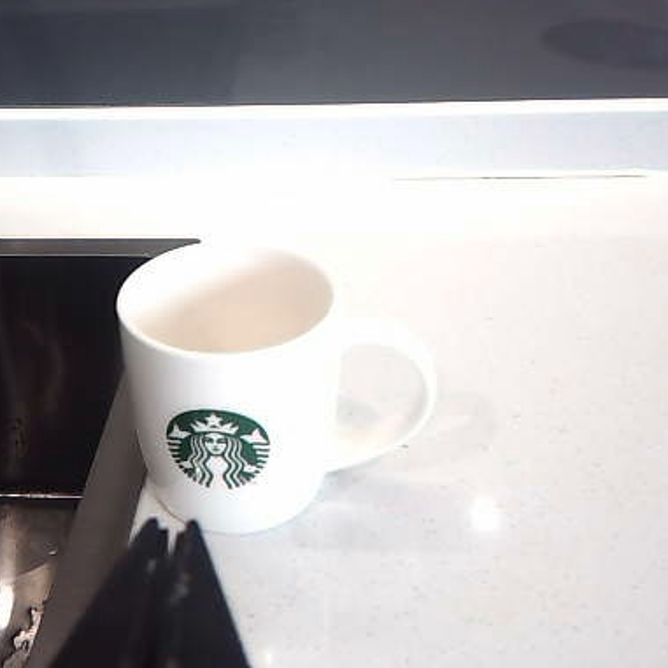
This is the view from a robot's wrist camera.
A grasp on the mug at pixel column 237, row 334 requires a jaw opening of about 111 mm.
The depth at the mug at pixel column 237, row 334 is 350 mm.
